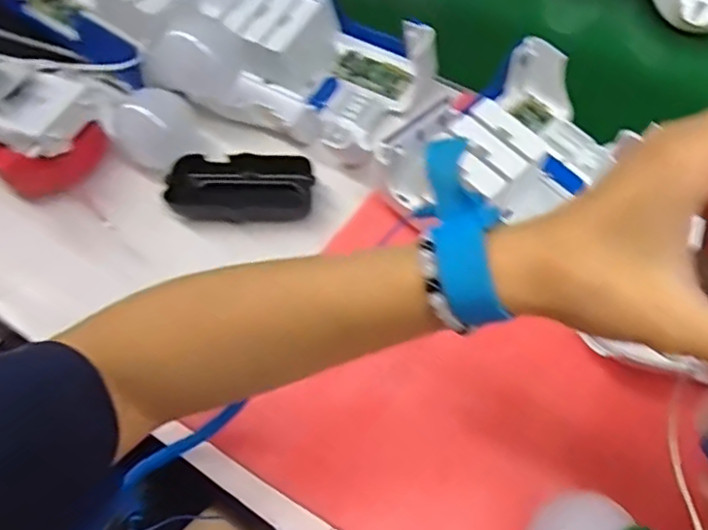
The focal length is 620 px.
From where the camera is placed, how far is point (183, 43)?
0.517 metres

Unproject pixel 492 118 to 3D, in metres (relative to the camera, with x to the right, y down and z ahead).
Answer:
(0.099, -0.102, 0.435)

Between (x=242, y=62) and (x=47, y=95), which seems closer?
(x=47, y=95)

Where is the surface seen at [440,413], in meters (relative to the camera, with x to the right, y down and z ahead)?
(0.057, 0.096, 0.388)

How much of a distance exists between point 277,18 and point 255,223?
0.598ft

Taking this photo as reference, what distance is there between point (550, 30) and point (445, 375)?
50.2 cm

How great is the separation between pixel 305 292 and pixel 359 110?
1.061 ft

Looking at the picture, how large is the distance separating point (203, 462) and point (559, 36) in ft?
2.001

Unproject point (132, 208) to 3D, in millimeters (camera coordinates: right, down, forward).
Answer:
(-183, -45, 561)

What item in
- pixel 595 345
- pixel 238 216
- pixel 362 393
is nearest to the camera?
pixel 595 345

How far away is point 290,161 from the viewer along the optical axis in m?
0.521

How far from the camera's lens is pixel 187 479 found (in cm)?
60.1

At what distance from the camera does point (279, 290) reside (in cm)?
26.2

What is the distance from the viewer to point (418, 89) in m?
0.540

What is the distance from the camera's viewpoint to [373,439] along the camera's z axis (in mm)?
390

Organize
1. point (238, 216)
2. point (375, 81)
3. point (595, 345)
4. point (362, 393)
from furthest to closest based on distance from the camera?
point (375, 81) → point (238, 216) → point (362, 393) → point (595, 345)

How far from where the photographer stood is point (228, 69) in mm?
567

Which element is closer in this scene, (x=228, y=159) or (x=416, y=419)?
(x=416, y=419)

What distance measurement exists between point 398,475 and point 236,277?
17.7 cm

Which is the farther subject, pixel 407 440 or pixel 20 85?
pixel 20 85

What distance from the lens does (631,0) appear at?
0.665 m

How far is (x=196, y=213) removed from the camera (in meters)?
0.500

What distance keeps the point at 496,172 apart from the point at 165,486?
0.428 metres
